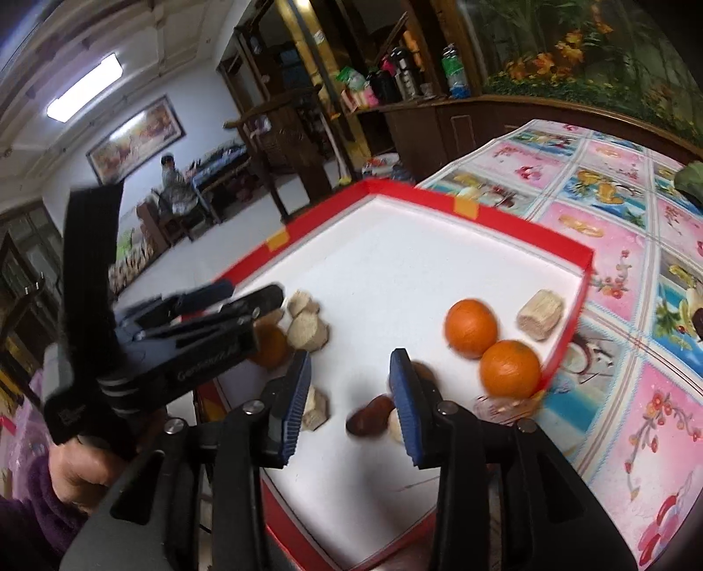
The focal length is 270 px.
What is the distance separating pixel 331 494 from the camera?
113 mm

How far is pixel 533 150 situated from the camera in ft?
1.068

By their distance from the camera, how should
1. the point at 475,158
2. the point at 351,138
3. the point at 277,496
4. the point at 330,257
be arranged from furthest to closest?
the point at 351,138 > the point at 475,158 > the point at 330,257 > the point at 277,496

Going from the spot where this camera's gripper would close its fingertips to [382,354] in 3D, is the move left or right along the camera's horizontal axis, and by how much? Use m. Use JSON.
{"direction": "right", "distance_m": 0.020}

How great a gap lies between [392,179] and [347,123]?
728 millimetres

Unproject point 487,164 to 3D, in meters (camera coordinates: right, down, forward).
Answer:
(0.199, -0.179, 0.320)

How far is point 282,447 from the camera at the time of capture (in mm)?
62

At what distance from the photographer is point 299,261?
268mm

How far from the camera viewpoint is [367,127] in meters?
1.813

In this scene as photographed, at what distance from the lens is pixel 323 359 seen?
17.6 centimetres

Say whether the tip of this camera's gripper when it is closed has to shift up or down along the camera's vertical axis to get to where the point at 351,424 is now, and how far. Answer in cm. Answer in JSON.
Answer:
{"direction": "down", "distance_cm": 3.6}

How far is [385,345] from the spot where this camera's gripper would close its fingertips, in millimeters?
46

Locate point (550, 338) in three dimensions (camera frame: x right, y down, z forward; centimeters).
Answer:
(12.7, 3.1, 13.3)

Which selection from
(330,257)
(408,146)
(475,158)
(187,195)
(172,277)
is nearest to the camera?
(330,257)

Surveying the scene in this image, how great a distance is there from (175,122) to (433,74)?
14.942ft

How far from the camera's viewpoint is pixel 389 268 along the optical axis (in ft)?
0.725

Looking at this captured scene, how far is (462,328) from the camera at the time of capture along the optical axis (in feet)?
0.441

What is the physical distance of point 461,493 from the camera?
4.1cm

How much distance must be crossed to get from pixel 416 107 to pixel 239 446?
1.582m

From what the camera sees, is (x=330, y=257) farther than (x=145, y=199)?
No

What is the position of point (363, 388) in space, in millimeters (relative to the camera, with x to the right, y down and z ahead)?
(9, 58, 153)

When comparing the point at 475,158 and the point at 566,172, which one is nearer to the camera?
the point at 566,172

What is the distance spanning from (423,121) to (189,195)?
309.7cm

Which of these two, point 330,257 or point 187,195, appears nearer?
point 330,257

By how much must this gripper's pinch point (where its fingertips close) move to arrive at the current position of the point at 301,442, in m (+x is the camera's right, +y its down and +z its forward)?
(-0.029, 0.053, 0.009)

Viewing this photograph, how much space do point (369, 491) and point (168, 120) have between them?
5.449 m

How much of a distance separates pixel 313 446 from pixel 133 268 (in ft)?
14.627
